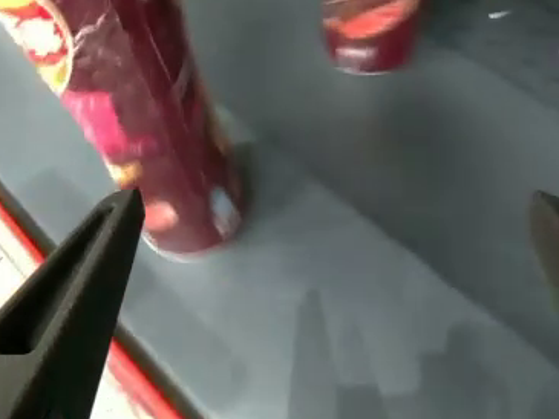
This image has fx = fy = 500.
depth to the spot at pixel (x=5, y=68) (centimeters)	39
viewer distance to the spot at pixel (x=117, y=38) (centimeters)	16
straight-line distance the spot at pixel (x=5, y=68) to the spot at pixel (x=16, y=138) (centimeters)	8
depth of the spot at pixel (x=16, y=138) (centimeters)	35
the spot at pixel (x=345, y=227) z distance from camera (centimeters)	30
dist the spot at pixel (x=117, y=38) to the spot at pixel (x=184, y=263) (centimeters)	16
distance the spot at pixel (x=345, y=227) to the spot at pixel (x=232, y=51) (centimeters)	17
